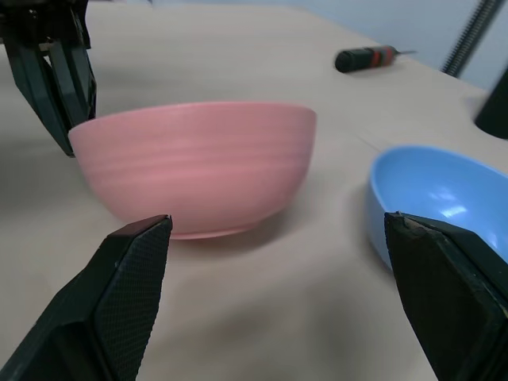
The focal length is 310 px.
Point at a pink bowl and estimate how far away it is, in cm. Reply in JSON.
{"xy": [219, 166], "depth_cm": 14.0}
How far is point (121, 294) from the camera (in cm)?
6.4
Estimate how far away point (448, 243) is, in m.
0.07
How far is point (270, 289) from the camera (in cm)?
19.0
